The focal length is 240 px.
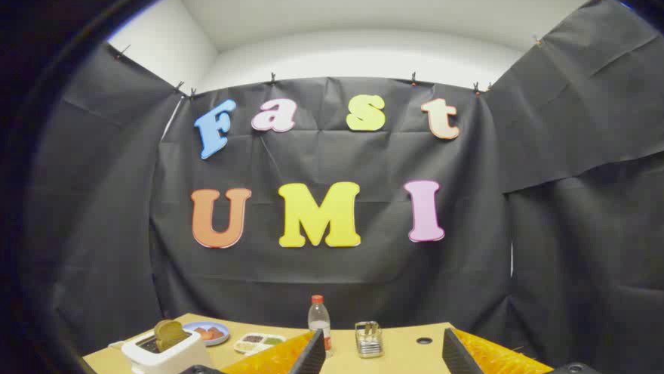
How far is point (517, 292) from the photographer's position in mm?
705

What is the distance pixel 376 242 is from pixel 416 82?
1.023m

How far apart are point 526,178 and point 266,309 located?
130.6cm

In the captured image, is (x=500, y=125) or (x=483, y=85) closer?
(x=500, y=125)

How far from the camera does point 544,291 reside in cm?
56.2

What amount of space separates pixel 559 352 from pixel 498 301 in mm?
433

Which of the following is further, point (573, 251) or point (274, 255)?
point (274, 255)

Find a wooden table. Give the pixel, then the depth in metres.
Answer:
(396, 370), 0.444 metres

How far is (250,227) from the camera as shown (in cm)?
105.2

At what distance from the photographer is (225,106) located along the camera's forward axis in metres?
1.241

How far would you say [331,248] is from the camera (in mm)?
1004

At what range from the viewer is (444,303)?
2.863 feet

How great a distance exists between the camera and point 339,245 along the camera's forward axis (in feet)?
3.299

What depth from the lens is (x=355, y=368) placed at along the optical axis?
47.9 cm

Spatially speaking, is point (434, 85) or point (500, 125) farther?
point (434, 85)

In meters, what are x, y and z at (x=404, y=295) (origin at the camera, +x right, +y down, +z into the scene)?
(0.297, 0.528, 0.910)

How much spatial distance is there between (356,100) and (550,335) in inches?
59.82

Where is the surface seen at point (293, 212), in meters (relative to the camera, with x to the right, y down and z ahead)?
(-0.174, 0.124, 1.063)
